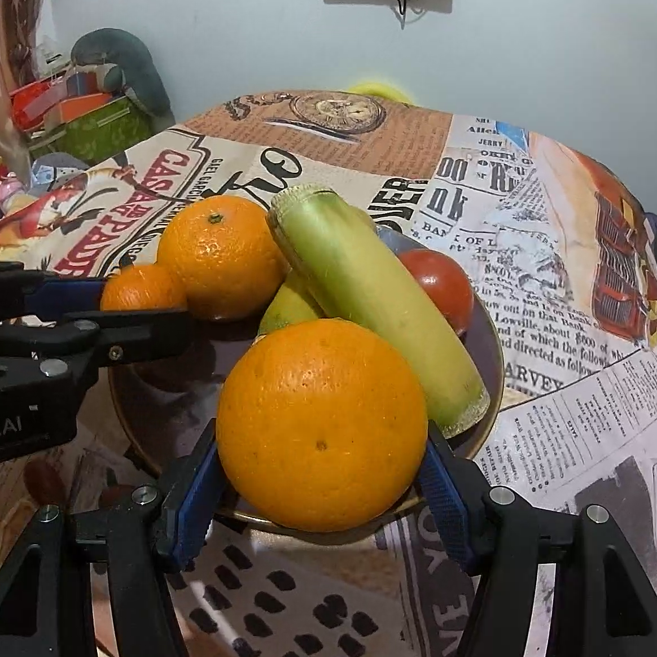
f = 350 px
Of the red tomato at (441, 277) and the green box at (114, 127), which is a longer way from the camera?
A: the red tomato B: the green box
B

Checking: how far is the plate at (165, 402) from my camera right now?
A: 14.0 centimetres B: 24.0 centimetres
A

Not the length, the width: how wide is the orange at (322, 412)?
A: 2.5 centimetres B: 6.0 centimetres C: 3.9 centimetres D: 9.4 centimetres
B

